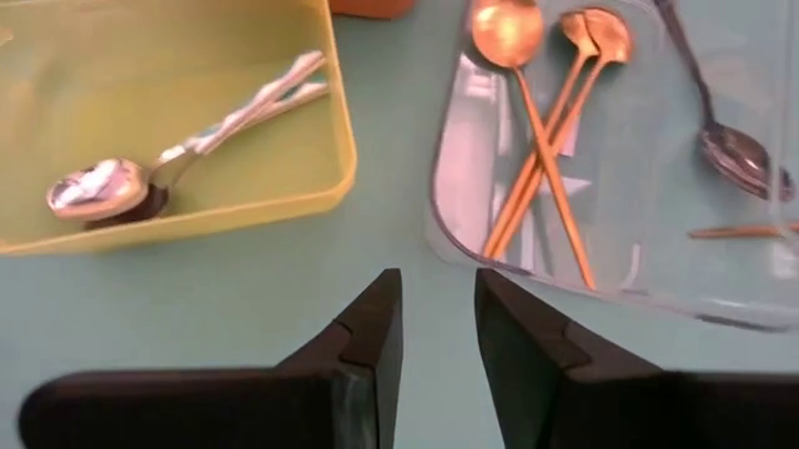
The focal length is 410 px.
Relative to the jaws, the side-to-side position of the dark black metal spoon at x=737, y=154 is 21.8 centimeters right.
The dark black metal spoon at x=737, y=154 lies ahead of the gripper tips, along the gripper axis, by 17.5 centimeters.
